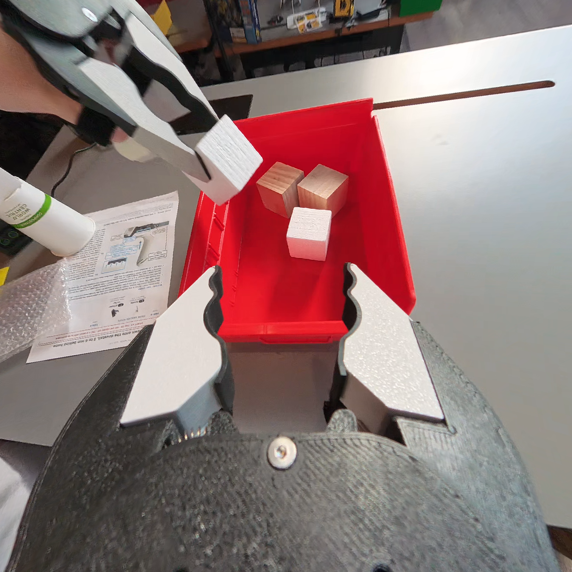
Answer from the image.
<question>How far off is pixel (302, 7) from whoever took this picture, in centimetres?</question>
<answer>Approximately 147.3 centimetres</answer>
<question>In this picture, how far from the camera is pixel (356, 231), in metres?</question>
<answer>Approximately 0.346 metres</answer>
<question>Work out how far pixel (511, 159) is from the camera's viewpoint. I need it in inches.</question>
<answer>Approximately 13.9 inches</answer>
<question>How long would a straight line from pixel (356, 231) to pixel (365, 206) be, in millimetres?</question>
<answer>Approximately 35 millimetres</answer>
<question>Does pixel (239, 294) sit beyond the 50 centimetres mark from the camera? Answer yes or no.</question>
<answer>No</answer>
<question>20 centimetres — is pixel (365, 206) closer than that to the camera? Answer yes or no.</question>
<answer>No</answer>
